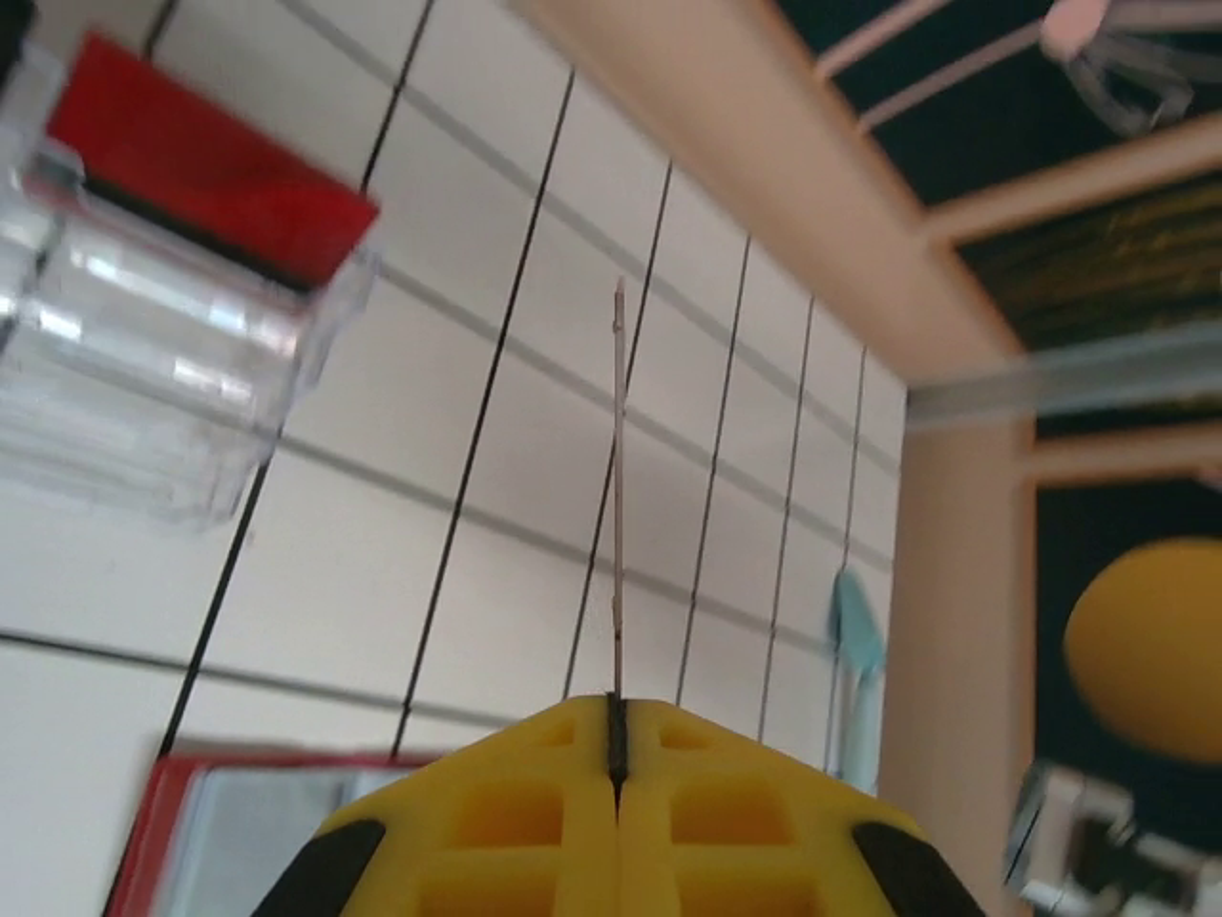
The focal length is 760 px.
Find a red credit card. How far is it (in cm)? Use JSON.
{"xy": [163, 151], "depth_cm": 21.8}
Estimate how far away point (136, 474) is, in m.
0.290
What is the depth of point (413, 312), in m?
0.386
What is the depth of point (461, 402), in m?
0.402
